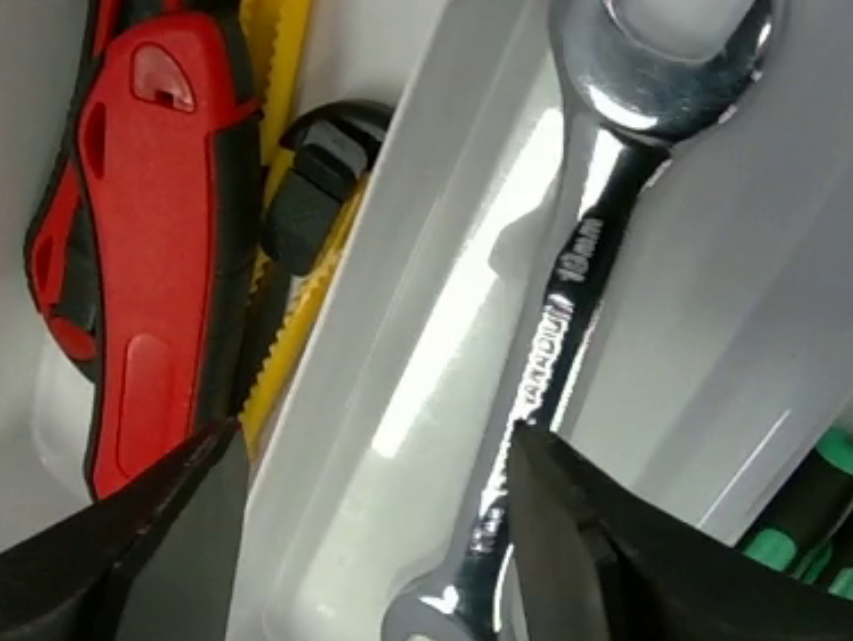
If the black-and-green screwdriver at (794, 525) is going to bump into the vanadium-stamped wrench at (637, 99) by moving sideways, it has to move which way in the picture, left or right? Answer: left
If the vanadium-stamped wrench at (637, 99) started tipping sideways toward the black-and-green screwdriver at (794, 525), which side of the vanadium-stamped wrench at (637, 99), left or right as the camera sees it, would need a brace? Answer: right
